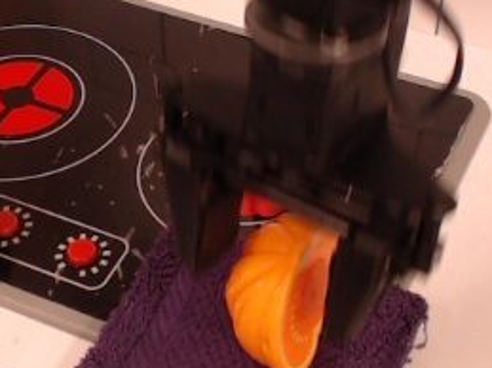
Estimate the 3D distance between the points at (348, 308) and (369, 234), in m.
0.031
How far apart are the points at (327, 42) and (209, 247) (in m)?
0.110
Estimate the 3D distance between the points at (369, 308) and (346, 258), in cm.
2.0
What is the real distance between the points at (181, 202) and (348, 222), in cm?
5.8
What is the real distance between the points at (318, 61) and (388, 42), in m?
0.040
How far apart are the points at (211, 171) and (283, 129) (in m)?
0.039
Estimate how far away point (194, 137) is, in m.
0.373
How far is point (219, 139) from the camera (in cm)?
37.9
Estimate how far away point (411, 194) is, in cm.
33.6
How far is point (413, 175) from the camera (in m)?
0.343
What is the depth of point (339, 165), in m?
0.344
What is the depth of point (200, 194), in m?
0.374
